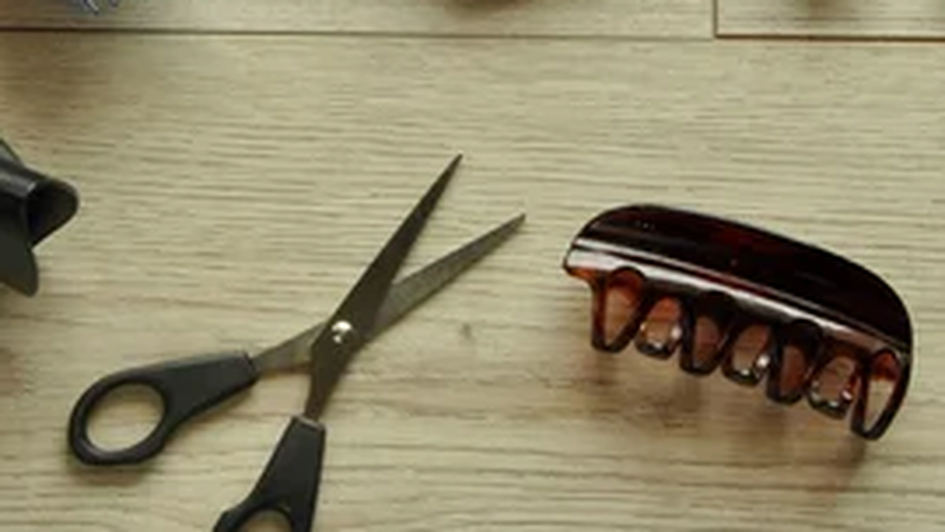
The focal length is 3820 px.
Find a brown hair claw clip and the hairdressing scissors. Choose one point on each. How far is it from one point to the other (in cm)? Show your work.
Brown hair claw clip: at (747, 309), depth ≈ 107.7 cm
Hairdressing scissors: at (302, 432), depth ≈ 107.7 cm
Gap across the image ≈ 13.0 cm
Depth gap = 107.7 − 107.7 = 0.0 cm
Total distance = √(gap across the image² + depth gap²) = √(13.0² + 0.0²) = 13.0 cm
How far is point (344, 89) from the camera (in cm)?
109.8
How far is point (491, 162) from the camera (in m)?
1.096
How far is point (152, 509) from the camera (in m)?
1.082
